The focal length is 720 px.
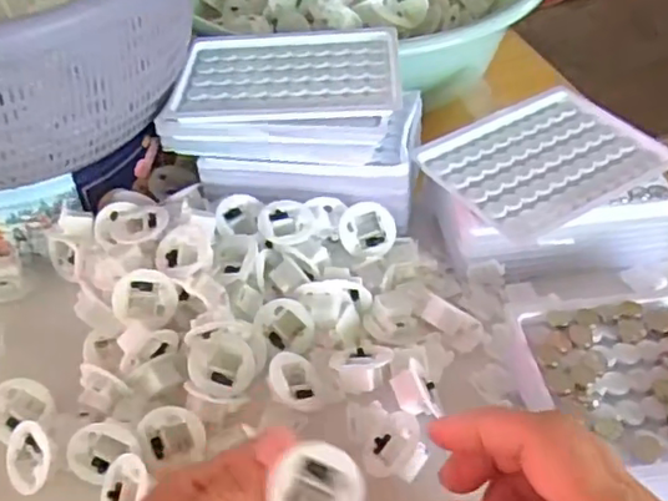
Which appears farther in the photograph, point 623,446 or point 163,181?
point 163,181

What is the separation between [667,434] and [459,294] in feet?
0.447

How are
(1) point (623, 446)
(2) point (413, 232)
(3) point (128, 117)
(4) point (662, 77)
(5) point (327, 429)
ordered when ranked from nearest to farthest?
(1) point (623, 446) < (5) point (327, 429) < (3) point (128, 117) < (2) point (413, 232) < (4) point (662, 77)

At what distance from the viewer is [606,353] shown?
0.345 metres

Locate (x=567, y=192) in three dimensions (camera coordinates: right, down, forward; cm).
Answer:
(13.2, -3.3, 41.7)

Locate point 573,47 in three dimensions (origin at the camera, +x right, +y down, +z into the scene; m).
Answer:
(0.795, -0.672, 2.435)

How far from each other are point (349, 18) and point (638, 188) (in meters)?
0.230

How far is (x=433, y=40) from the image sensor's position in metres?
0.536

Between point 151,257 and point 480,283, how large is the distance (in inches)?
7.45

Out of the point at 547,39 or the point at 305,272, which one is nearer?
the point at 305,272

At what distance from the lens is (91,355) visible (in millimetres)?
369

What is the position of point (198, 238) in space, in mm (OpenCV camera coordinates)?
(-73, -6, 389)

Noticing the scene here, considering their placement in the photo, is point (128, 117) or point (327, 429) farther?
point (128, 117)

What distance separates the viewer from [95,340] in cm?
37.2

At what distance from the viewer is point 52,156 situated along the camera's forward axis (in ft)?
1.223

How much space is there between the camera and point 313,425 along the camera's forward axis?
36.2cm

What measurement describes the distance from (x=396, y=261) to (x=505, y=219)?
0.066 m

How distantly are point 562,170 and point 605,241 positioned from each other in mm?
48

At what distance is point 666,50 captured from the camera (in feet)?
7.674

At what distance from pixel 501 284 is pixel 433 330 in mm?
56

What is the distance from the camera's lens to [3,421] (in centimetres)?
35.4

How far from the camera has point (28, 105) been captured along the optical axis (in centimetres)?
33.5

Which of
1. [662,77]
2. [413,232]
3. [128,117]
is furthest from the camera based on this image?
[662,77]
